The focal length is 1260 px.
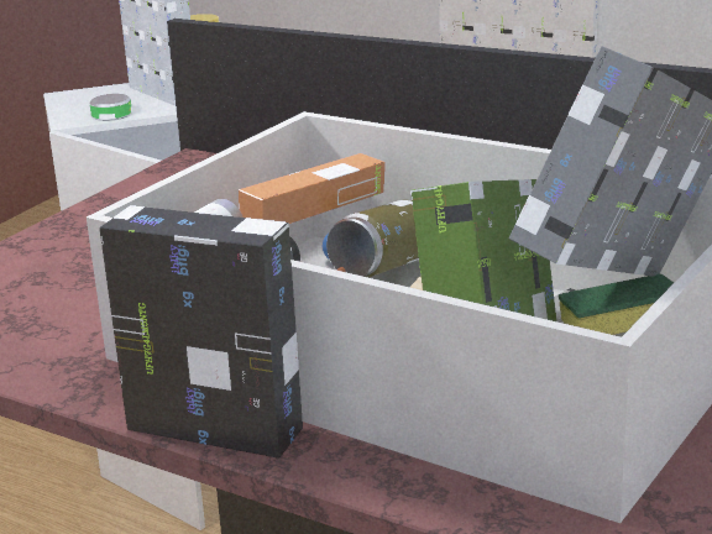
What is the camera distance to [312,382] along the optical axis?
1222mm

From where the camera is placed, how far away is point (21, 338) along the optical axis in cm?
144.2

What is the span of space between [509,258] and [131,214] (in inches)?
14.52

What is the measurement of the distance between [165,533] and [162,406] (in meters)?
1.51

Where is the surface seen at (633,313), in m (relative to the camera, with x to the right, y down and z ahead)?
(0.280, 0.047, 1.285)

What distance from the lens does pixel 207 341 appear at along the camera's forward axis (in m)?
1.17

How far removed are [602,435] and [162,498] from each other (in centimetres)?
180.1

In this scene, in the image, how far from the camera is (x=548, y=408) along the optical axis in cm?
107.7

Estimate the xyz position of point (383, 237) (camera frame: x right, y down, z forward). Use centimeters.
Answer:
(3.2, -3.3, 145.0)

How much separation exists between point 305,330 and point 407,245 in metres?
0.32

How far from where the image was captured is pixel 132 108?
8.647 feet

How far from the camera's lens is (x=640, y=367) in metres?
1.04

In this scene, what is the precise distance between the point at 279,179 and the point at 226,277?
0.34 metres

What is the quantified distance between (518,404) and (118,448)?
1.367 feet

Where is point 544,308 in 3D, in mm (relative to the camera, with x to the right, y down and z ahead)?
(195, 43, 1317)

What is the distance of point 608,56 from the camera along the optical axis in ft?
3.62

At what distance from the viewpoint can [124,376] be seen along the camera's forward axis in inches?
48.01

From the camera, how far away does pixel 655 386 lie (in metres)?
1.09
